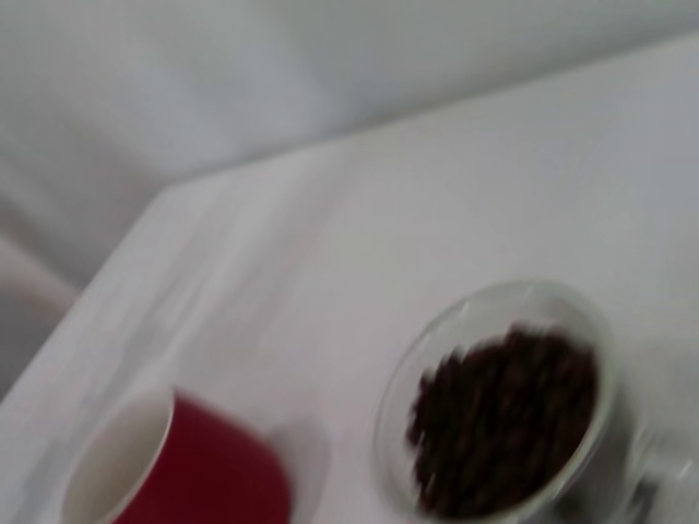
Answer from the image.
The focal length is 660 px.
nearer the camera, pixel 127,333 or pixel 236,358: pixel 236,358
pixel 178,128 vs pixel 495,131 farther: pixel 178,128
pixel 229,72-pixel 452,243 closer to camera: pixel 452,243
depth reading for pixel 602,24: 0.399 metres
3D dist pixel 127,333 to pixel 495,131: 0.400 metres
